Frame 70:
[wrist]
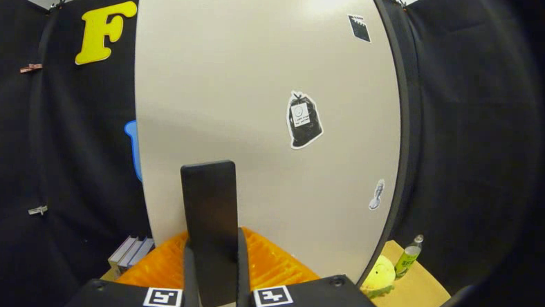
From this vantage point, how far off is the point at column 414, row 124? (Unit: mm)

Its depth is about 933 mm.

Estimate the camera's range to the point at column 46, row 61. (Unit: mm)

That's 526 mm.

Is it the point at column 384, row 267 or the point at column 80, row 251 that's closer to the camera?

That's the point at column 384, row 267.

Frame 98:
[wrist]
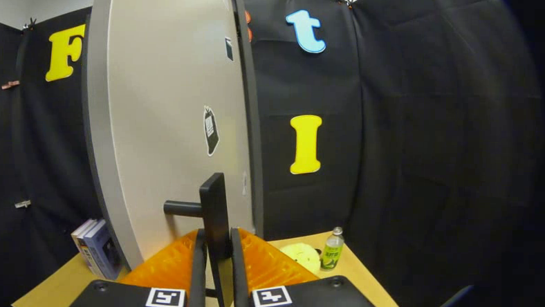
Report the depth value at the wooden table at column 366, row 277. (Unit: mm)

Roughly 614 mm from the viewpoint.

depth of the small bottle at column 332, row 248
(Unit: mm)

Depth: 661 mm.

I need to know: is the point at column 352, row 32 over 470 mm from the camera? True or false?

True

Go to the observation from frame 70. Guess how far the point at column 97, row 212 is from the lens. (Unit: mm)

Approximately 697 mm.

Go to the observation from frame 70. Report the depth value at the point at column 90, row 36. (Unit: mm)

Maybe 568 mm.

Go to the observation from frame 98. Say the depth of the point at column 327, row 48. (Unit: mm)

It's 992 mm away.

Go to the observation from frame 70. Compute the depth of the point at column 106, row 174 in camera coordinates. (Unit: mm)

The point at column 106, row 174 sits about 685 mm away.

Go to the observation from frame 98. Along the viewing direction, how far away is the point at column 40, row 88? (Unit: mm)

590 mm.

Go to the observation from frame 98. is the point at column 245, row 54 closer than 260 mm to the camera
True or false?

False

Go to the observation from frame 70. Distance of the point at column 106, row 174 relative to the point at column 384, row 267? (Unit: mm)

Estimated: 1043 mm.

